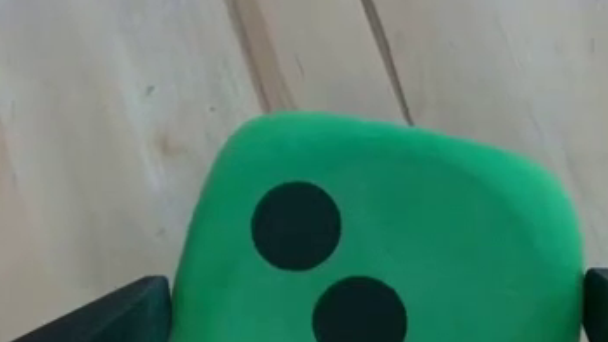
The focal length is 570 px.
What distance lies between the green die and the tips of the gripper (m)? Answer in a sentence. Answer: The green die lies roughly 0.006 m from the fingertips.
